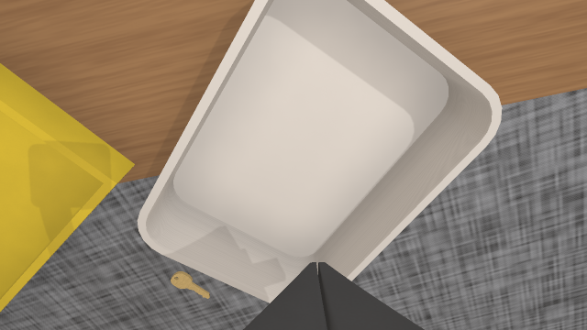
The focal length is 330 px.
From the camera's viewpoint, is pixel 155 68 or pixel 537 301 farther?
pixel 537 301

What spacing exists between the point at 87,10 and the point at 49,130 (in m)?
0.082

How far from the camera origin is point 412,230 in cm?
29.0

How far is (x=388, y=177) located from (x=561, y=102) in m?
0.134

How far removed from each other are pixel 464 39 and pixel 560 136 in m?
0.113

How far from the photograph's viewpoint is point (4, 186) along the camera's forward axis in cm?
26.3

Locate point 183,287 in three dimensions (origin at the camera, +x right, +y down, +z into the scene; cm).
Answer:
(-10.5, 11.7, 31.5)

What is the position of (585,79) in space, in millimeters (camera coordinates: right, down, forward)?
(205, -60, 231)

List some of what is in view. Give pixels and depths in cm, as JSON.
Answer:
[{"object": "bin", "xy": [315, 144], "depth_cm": 24.9}, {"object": "key", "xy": [187, 283], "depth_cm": 31.3}]

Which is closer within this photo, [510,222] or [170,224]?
[170,224]

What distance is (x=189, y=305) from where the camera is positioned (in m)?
0.330

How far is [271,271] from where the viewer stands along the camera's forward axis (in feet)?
0.873

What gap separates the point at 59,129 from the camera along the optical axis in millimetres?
224

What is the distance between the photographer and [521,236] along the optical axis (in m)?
0.293

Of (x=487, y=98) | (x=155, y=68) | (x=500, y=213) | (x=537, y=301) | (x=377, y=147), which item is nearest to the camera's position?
(x=487, y=98)

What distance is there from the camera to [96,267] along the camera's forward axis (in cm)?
30.7

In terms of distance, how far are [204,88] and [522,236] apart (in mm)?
298

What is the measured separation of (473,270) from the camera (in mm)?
311
